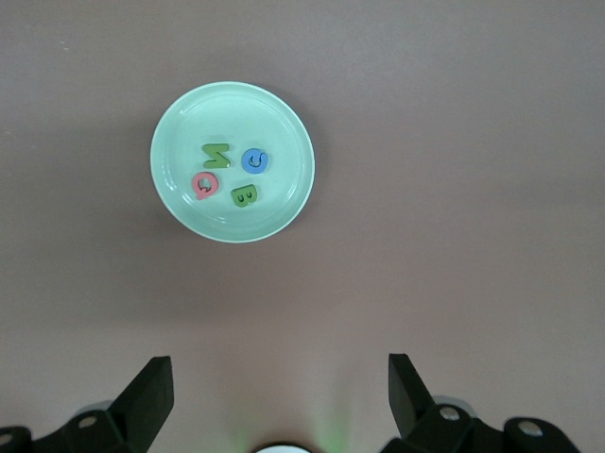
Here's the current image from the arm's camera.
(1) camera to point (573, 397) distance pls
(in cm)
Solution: 64.2 cm.
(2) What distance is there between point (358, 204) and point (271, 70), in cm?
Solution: 20.2 cm.
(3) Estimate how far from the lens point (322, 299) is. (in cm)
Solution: 54.6 cm.
